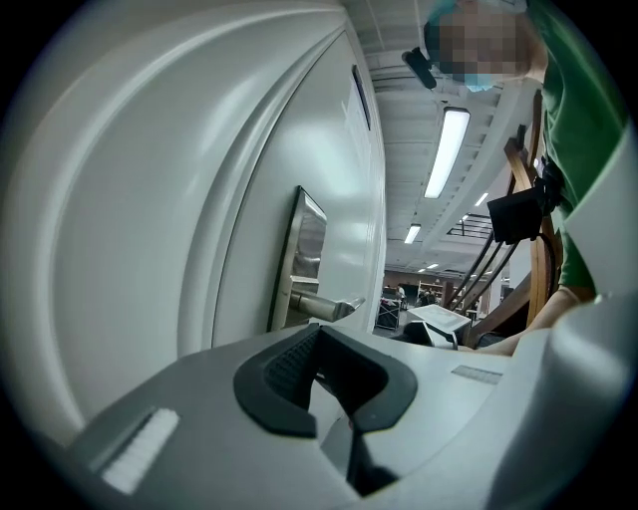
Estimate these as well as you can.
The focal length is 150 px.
Determine whether the spot at pixel (345,174) is located at a distance greater than 100 millimetres from the camera. Yes or no?
Answer: yes
how far is the spot at pixel (316,119) from the spot at pixel (225,186) in real life
Roughly is fine. Say it as you would aloud.
Answer: one hundred ninety-seven millimetres
Camera-to-spot at pixel (316,119) range? Roughly is fine. Say it as you would aloud.
Answer: one hundred eighty-seven millimetres
Range to the spot at pixel (369,304)? Roughly is fine. Say it as you would aloud.
Answer: eight hundred ninety millimetres
Give the depth of the spot at pixel (293,166) relative to the camera. Roughly is fine. Say it as you would aloud.
Answer: one hundred sixty-two millimetres
